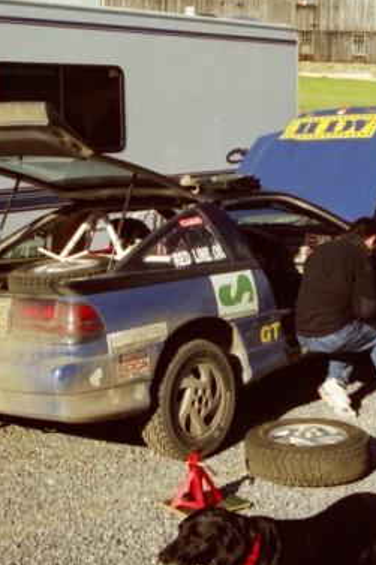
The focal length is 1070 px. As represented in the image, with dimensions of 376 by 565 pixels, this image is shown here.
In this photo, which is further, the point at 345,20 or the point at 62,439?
the point at 345,20

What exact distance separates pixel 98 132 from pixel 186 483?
6.06 meters

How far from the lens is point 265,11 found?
168 feet

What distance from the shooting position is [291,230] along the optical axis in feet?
26.9

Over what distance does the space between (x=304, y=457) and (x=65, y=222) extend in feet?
8.45

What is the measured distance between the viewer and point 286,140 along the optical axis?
10.3 metres

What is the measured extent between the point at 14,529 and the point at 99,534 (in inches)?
16.9

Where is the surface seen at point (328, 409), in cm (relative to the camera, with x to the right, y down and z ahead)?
(95, 86, 728)

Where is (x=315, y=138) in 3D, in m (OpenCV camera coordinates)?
(1.20, -1.36, 10.08)

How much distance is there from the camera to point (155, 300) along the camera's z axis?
6.01 meters

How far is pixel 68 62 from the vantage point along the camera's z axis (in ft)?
33.8

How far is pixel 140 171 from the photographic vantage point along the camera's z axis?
626cm

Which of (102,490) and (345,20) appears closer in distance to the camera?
(102,490)

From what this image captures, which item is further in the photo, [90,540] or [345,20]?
[345,20]

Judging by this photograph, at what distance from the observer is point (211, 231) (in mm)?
6672

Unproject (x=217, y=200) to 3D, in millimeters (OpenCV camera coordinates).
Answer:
(203, -558, 7223)

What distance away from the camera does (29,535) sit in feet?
17.0

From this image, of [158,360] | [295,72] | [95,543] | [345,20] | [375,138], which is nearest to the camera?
[95,543]

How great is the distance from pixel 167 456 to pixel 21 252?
1841 millimetres

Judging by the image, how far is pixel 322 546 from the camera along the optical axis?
12.0ft

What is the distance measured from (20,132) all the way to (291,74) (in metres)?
8.18

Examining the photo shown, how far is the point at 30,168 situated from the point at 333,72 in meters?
46.6

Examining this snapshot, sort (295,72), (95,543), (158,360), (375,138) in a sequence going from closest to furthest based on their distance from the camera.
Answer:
(95,543) → (158,360) → (375,138) → (295,72)
